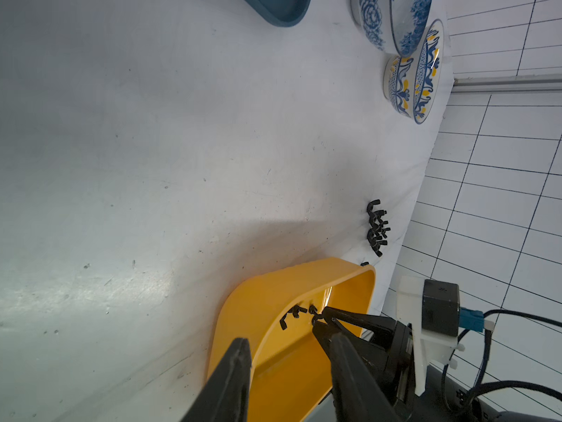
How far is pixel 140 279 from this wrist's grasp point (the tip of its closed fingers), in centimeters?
11.8

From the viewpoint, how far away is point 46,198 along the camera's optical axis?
116 mm

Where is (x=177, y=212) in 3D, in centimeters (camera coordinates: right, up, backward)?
(-7.4, -0.1, -17.0)

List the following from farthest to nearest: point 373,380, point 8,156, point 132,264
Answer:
1. point 132,264
2. point 8,156
3. point 373,380

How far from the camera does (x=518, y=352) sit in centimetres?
56.2

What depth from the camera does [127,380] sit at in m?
0.18

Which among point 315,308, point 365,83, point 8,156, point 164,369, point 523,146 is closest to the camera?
point 8,156

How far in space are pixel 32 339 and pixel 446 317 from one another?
278 millimetres

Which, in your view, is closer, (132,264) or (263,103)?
(132,264)

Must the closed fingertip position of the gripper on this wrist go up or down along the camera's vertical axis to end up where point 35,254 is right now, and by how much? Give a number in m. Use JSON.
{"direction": "up", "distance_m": 0.030}

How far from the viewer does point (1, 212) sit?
107 mm

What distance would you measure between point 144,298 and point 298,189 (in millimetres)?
177

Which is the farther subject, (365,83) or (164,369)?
(365,83)

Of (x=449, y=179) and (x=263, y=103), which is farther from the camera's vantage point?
(x=449, y=179)

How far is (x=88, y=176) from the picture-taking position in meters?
0.13

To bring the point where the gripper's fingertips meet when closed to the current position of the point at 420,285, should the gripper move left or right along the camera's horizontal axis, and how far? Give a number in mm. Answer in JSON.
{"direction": "right", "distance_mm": 123}

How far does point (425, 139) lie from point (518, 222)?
0.29 metres

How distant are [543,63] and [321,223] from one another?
2.143 ft

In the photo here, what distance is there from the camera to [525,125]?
59.0 cm

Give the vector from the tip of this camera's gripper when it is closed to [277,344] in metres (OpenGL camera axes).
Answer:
(-0.004, -0.114, -0.218)

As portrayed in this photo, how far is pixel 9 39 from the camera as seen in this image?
9.6 cm

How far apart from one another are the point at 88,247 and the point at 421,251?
0.79 m

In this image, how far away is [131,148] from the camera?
13.8 centimetres

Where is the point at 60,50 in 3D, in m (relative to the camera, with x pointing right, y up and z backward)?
(-0.100, 0.068, -0.107)

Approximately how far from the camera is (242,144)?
19.6 cm

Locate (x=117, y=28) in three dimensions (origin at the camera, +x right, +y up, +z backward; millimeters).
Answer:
(-82, 86, -119)

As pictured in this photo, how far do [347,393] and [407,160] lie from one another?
2.004 ft
